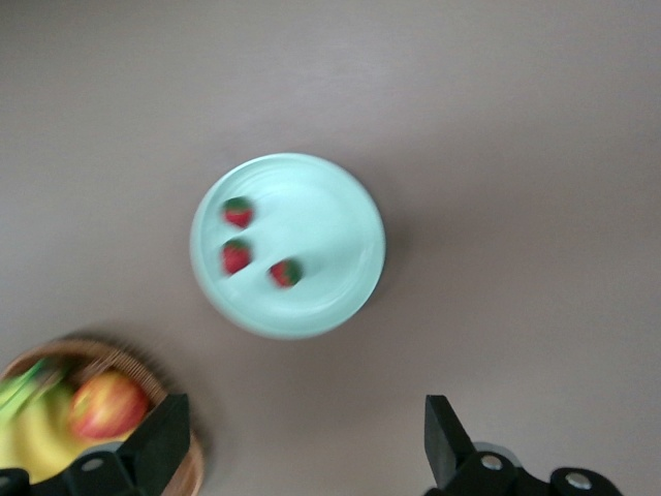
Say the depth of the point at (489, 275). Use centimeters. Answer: 44.6 cm
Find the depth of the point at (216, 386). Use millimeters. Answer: 496 mm
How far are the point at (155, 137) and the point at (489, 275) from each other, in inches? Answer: 15.2 in
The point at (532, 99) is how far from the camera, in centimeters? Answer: 39.3 cm
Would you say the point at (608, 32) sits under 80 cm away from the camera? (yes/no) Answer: yes
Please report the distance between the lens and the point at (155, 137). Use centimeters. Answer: 41.1 cm
